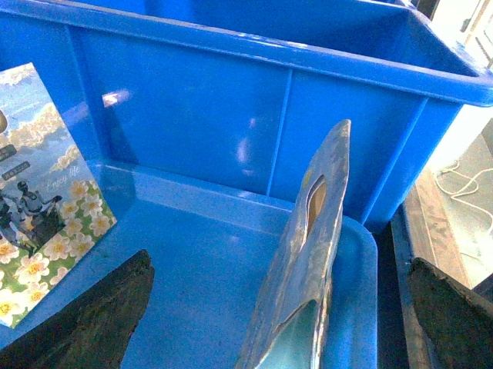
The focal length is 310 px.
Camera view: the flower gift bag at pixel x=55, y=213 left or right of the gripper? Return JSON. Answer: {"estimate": "left"}
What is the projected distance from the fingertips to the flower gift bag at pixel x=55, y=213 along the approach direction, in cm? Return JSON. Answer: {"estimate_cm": 12.9}
